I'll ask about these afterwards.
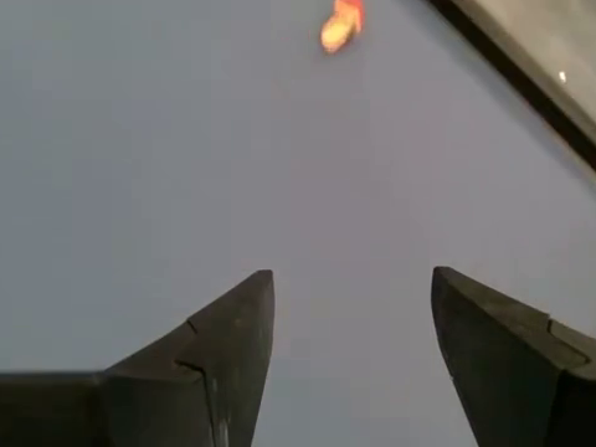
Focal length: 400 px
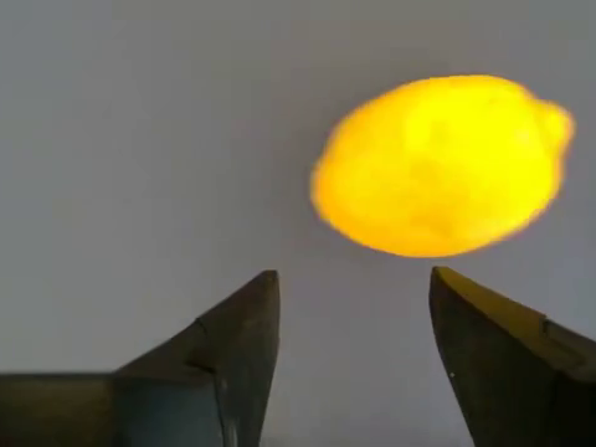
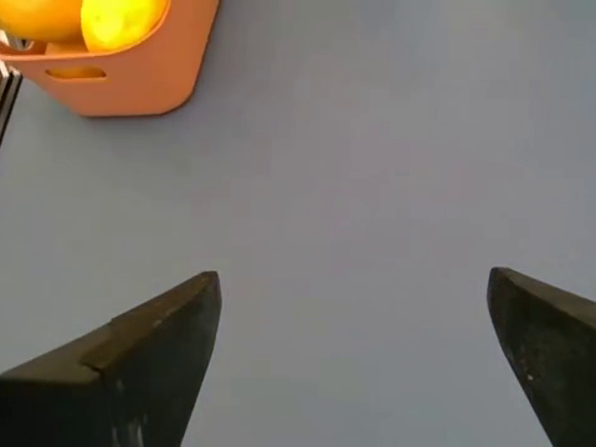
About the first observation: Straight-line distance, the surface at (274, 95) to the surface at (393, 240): 119 mm.
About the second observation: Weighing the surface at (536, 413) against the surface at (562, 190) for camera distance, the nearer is the surface at (536, 413).
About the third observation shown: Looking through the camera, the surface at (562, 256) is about 240 mm away.
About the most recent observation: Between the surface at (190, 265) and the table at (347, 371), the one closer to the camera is the table at (347, 371).
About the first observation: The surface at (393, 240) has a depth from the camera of 244 mm.
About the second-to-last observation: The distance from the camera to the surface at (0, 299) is 208 mm.
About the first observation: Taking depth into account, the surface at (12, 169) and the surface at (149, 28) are 118 mm apart.
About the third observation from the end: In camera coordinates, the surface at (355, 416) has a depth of 205 mm.
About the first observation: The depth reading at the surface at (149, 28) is 253 mm.
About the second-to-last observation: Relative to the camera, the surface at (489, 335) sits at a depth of 74 mm.
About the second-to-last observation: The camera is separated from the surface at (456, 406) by 224 mm.
